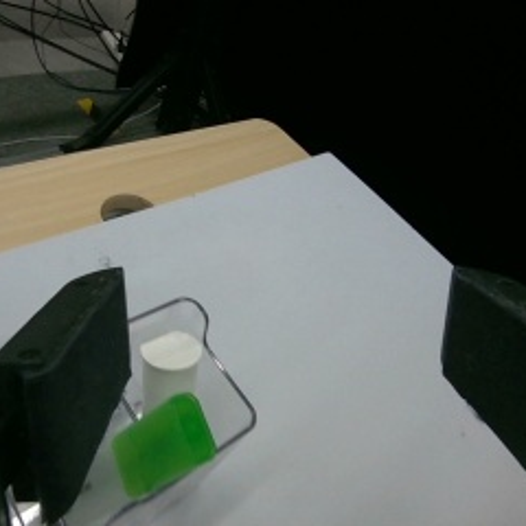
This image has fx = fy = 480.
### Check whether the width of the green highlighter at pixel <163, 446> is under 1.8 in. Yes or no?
yes

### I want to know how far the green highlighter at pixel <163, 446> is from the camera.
6.1 in

